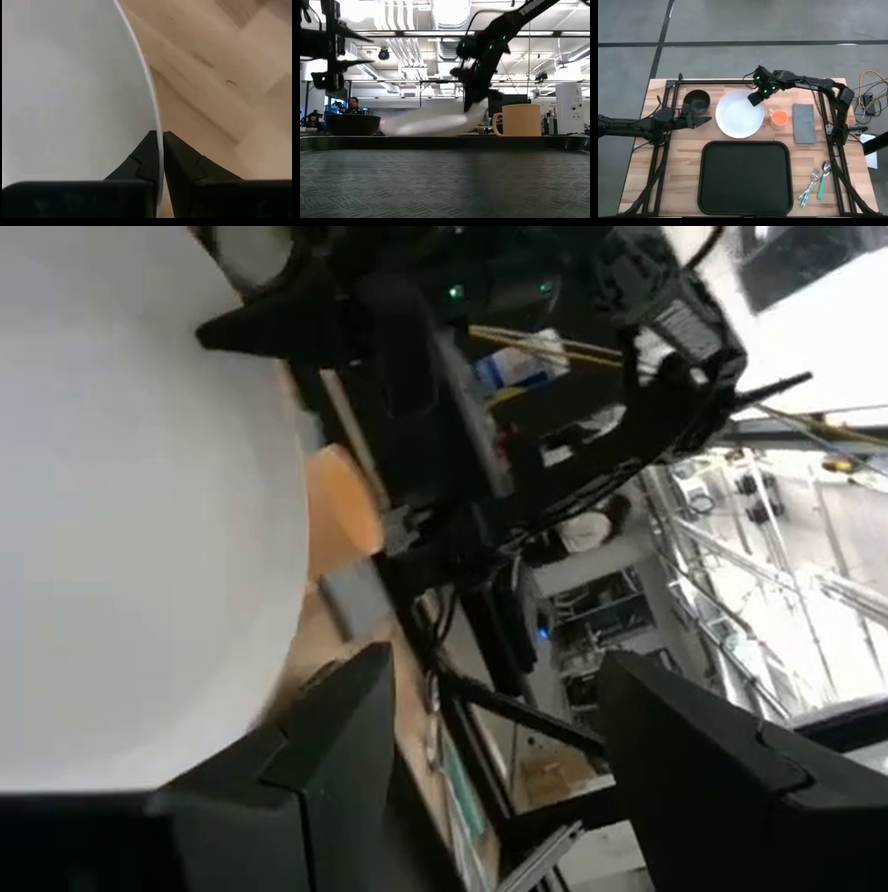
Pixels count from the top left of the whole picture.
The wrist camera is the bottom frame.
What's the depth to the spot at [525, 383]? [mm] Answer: 1505 mm
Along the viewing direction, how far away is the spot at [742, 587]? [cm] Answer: 474.1 cm
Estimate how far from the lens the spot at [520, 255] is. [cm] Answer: 34.3 cm
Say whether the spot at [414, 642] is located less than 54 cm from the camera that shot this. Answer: no
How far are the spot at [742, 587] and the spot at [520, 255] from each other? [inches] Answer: 196.6 in
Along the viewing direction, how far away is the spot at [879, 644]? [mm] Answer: 4285 mm
